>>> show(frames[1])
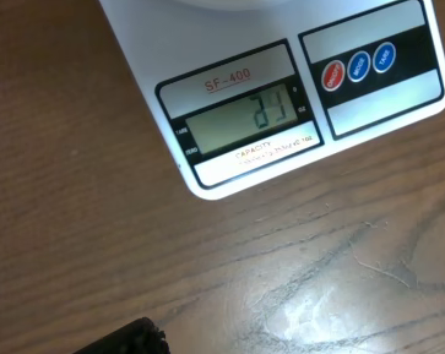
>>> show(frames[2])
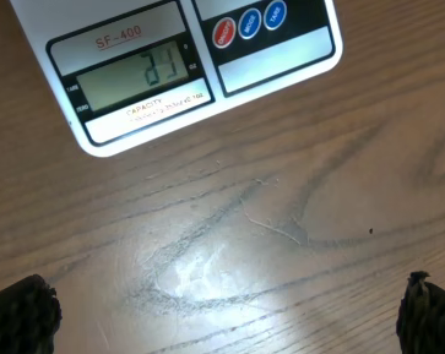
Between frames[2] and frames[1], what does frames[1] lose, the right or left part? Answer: right
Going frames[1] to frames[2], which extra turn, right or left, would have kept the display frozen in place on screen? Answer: left
